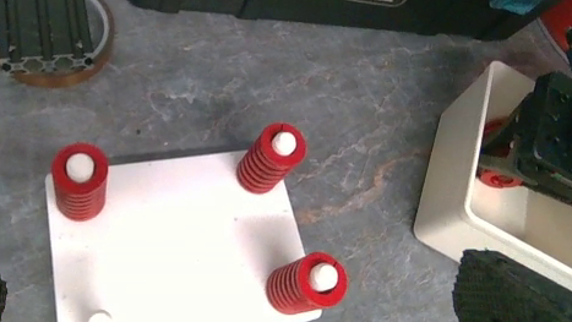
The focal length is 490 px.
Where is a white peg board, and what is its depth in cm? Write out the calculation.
Pixel: (179, 255)
Endpoints: (54, 279), (294, 220)
Size in the image = sqrt((294 - 54)^2 + (279 - 220)^2) = 247 px
True size ≈ 15.7 cm
Depth = focal length * true size / size in the image = 490 * 15.7 / 247 = 31.1 cm
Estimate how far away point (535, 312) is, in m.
0.074
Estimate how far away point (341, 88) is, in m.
0.418
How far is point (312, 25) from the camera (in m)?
0.441
